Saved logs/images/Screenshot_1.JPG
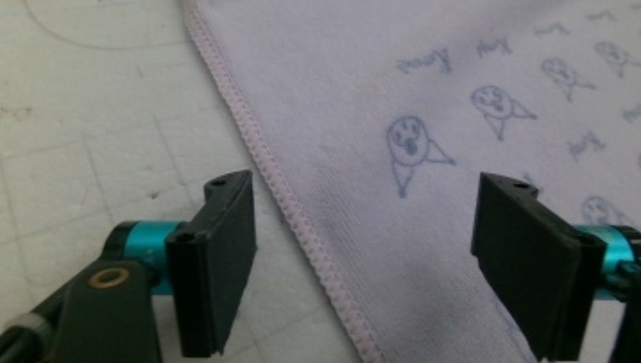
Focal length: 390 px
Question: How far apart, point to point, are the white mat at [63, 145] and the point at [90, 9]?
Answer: Straight line: 2.3 inches.

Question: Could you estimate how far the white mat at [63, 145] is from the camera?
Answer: It's about 4.2 inches away.

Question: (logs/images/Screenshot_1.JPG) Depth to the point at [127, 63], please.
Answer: Depth: 5.1 inches.

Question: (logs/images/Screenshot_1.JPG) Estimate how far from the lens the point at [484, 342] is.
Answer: The point at [484, 342] sits about 4.2 inches away.

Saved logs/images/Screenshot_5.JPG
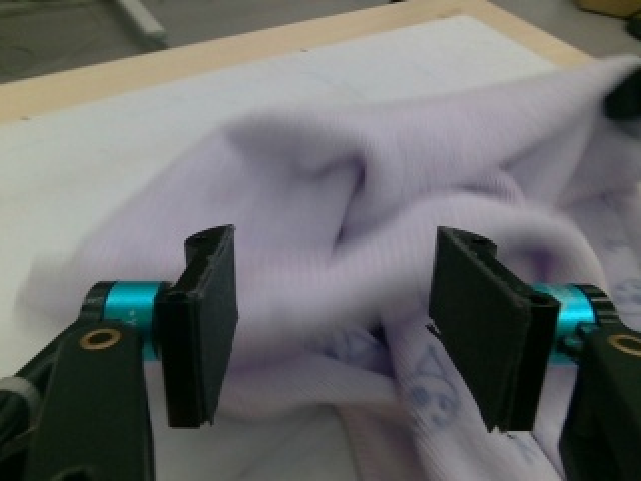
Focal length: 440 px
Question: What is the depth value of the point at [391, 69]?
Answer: Maybe 13.4 inches.

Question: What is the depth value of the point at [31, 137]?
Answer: 9.2 inches, roughly.

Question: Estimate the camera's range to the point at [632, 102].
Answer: It's about 8.3 inches away.

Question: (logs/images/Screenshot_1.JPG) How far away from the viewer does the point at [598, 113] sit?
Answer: Depth: 7.1 inches.

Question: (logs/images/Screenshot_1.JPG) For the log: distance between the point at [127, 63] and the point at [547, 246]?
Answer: Straight line: 5.1 inches.

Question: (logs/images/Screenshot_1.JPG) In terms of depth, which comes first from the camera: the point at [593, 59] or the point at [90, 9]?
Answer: Looks like the point at [90, 9].

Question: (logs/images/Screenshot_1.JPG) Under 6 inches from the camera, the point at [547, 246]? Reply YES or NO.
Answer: YES.

